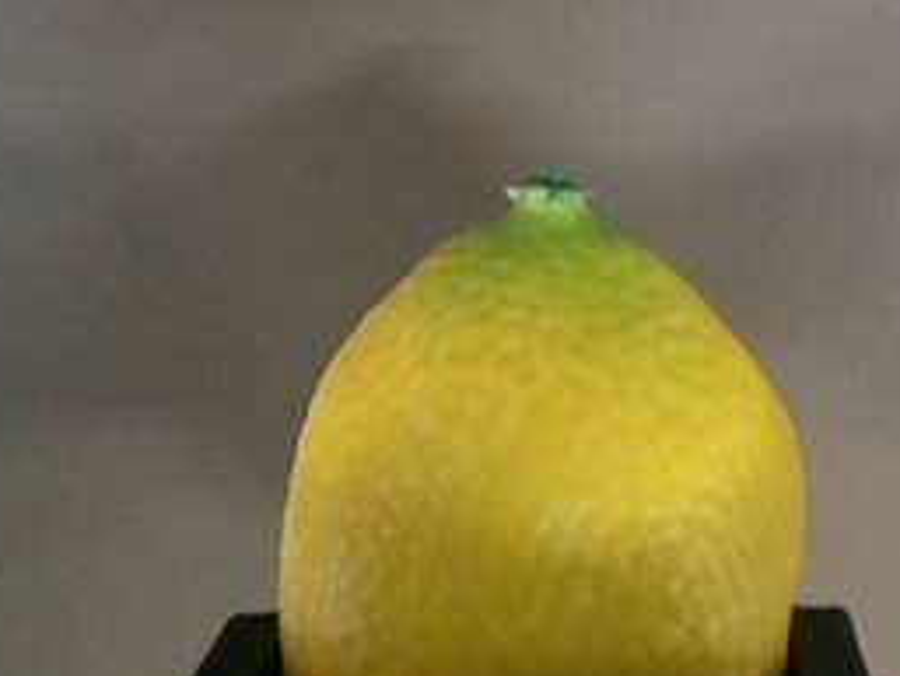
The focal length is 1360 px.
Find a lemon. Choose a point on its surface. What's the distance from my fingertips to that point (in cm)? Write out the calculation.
Where the fingertips would meet: pixel (539, 663), depth ≈ 16.4 cm
Lemon: pixel (544, 499), depth ≈ 14.0 cm
Ahead = object depth - fingertip depth = 14.0 - 16.4 = -2.4 cm
Right of the fingertips ≈ 0.2 cm
Down from the fingertips ≈ -2.6 cm
Straight-line distance = √(ahead² + right² + down²) = √((-2.4)² + 0.2² + (-2.6)²) = 3.5 cm
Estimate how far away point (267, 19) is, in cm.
21.9
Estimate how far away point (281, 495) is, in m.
0.263
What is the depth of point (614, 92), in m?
0.226
